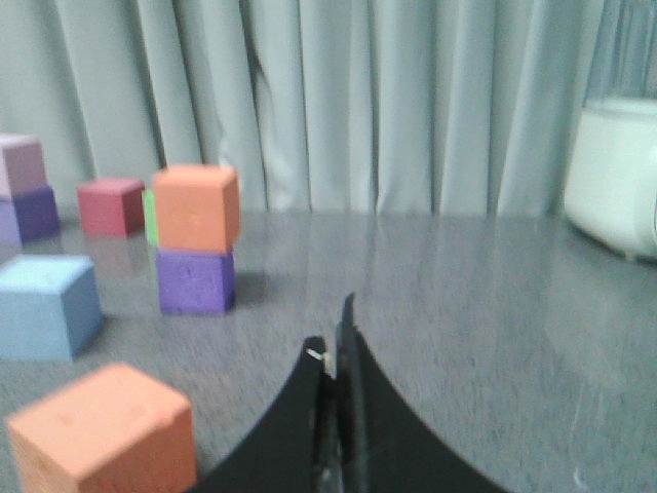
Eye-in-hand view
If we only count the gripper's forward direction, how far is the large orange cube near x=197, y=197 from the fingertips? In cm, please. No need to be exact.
I'd say 32 cm.

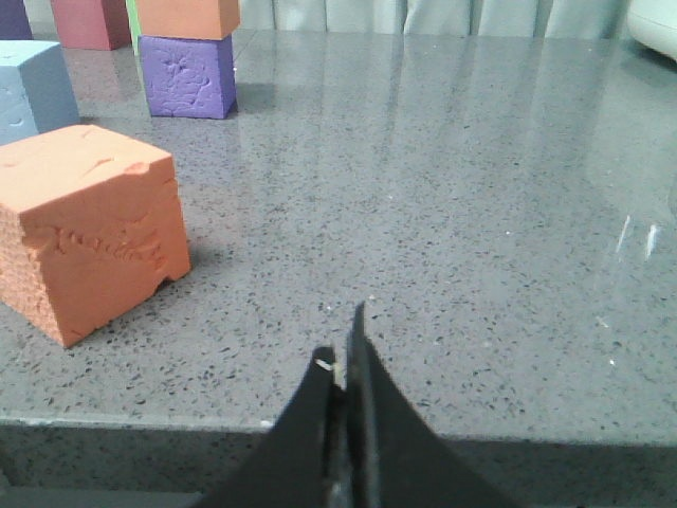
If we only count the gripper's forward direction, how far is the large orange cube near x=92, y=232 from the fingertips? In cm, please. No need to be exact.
I'd say 8 cm.

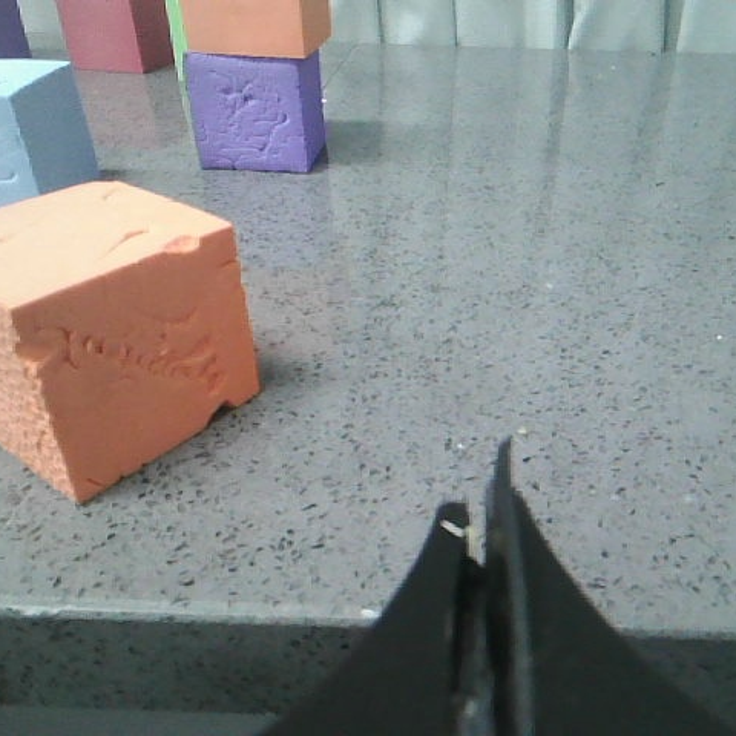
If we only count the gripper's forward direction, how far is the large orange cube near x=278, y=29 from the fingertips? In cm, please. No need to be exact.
I'd say 31 cm.

